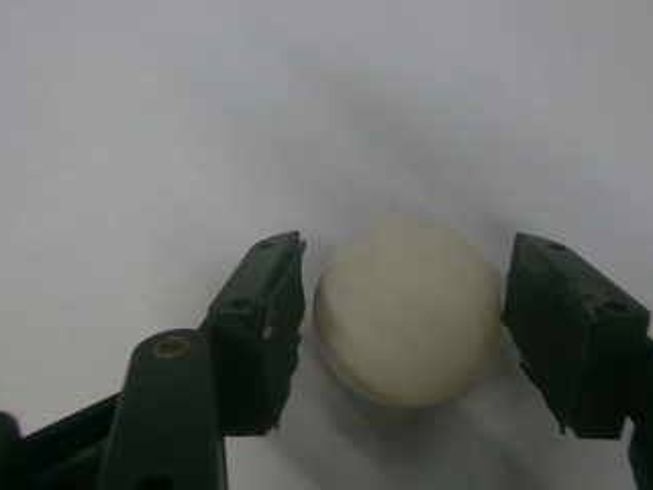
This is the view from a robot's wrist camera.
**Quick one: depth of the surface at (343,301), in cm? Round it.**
The camera is separated from the surface at (343,301) by 8 centimeters.

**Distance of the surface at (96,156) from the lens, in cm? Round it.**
In camera coordinates, the surface at (96,156) has a depth of 13 centimeters.

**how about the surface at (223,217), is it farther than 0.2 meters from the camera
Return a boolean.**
false

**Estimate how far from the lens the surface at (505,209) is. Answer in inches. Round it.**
The distance between the lens and the surface at (505,209) is 5 inches.

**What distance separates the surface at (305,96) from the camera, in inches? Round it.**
The camera sees the surface at (305,96) at a depth of 5 inches.

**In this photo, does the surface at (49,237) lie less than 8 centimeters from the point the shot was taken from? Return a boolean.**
false

